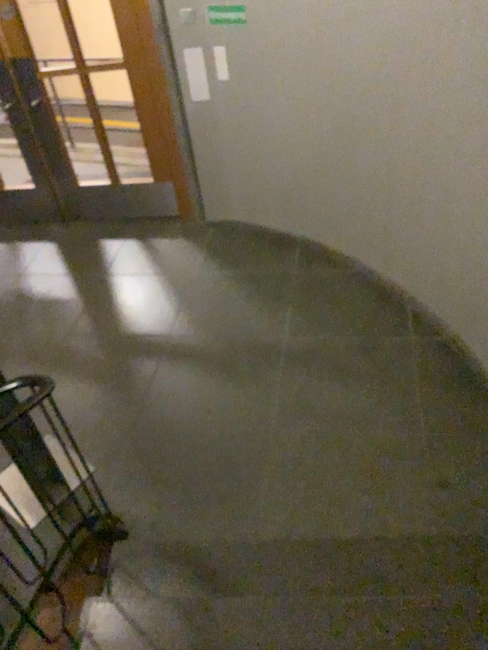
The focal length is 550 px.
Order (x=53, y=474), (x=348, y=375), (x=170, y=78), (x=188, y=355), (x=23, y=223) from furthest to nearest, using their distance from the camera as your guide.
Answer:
(x=23, y=223) > (x=170, y=78) > (x=188, y=355) > (x=348, y=375) > (x=53, y=474)

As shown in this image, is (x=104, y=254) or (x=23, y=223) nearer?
(x=104, y=254)

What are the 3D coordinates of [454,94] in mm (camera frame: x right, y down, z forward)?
(931, -984, 2406)

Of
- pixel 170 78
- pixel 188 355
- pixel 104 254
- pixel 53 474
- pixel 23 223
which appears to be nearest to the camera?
pixel 53 474

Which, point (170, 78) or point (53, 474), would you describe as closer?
point (53, 474)

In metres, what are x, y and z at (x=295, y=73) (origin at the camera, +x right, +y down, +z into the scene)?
(0.31, -1.45, 3.25)

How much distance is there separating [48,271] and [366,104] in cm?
259

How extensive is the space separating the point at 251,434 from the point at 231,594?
0.90 m

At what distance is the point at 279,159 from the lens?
12.2 feet

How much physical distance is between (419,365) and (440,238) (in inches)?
26.6

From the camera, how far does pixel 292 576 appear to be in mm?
2006

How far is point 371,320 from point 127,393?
4.87 ft

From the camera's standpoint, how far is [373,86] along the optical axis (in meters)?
2.86

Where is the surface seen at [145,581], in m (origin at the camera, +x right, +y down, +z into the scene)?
(-0.37, 0.99, 2.05)

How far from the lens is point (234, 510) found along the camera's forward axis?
2428 mm

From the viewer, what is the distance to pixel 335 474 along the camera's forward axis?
8.19 ft

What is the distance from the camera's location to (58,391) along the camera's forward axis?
3.06m

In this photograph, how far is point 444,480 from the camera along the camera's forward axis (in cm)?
240

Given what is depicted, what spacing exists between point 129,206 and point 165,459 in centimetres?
257

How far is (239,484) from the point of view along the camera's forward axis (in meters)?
2.53

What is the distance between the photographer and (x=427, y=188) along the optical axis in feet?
9.21

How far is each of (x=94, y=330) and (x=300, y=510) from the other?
184cm
